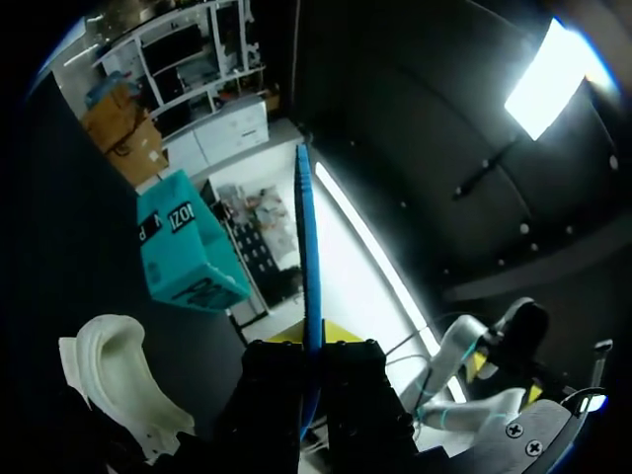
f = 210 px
Looking at this photo, what's the depth of the surface at (336,170)?
Answer:
Around 3.52 m
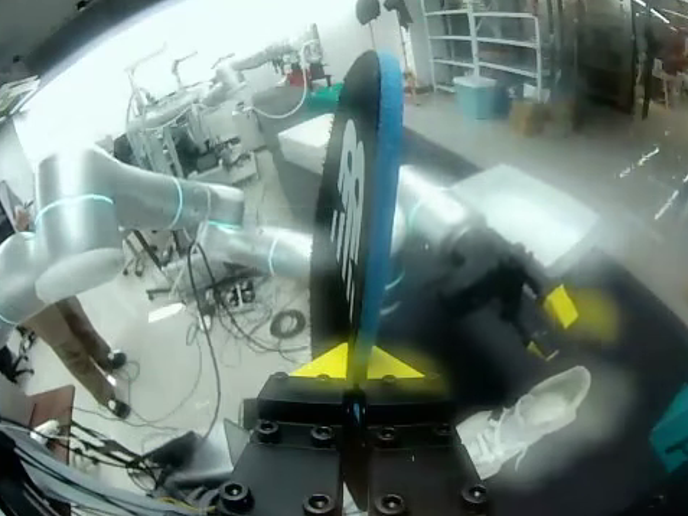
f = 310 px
Looking at this photo, what's the depth of the surface at (157,355)?
Answer:
Around 1.66 m
